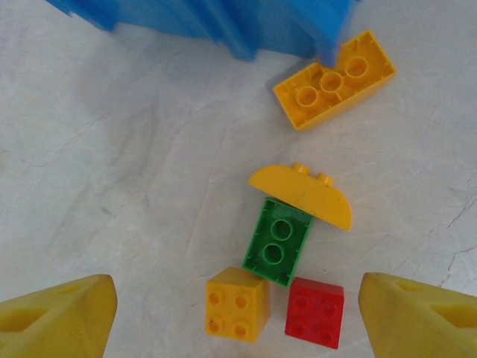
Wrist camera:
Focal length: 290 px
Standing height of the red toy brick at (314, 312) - 2.2 centimetres
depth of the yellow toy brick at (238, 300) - 16.8 centimetres
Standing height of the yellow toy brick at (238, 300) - 4.2 centimetres
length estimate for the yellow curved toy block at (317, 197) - 5.5 centimetres
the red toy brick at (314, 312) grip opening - 3.1 centimetres
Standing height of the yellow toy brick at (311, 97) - 2.5 centimetres
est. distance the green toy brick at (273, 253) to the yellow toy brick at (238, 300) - 3.8 centimetres
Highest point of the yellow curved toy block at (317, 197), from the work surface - 3.2 centimetres
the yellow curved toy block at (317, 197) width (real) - 2.0 centimetres
